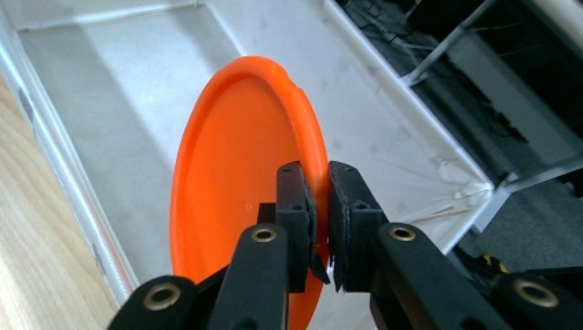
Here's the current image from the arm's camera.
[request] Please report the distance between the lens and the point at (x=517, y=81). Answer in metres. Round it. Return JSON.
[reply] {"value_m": 1.30}
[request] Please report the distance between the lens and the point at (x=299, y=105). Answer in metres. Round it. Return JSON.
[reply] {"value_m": 0.12}
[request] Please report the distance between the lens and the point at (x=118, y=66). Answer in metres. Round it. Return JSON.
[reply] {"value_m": 0.39}
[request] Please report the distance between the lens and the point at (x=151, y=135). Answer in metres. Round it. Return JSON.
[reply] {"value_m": 0.37}
